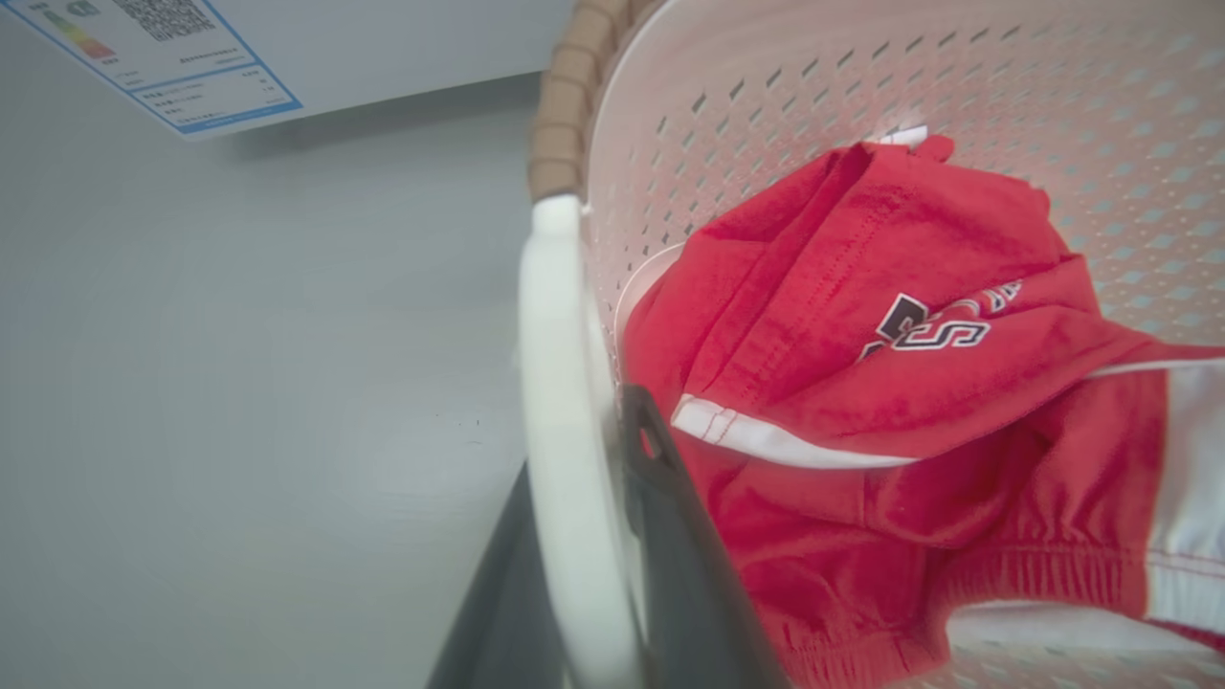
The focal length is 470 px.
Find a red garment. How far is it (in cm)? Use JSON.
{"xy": [950, 441], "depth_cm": 15.9}
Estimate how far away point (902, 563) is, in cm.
17.3
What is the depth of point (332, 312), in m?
0.293
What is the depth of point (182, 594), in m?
0.271
